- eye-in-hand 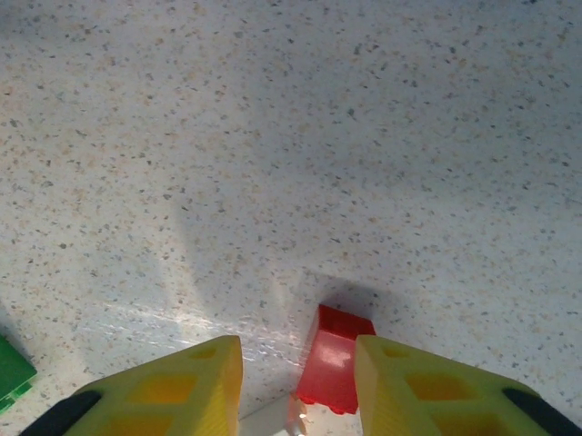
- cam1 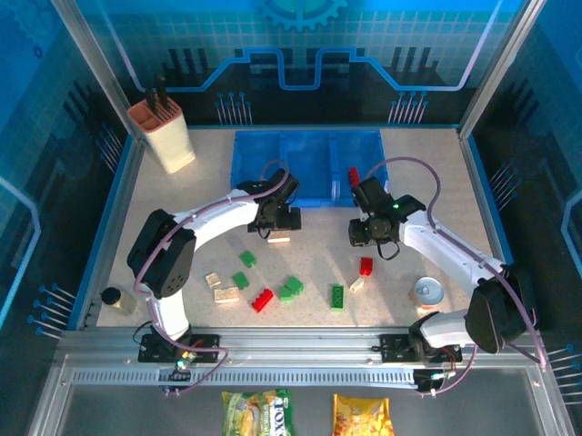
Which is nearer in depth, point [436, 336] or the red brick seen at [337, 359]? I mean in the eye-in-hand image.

the red brick seen at [337, 359]

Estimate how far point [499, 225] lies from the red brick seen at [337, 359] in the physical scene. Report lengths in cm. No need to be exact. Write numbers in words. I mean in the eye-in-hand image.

eleven centimetres

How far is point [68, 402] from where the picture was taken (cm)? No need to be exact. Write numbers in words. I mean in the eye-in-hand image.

six centimetres

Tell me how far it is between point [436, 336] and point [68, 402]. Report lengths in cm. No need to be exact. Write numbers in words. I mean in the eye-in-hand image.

nineteen centimetres

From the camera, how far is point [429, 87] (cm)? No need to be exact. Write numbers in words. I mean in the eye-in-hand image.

eighteen centimetres

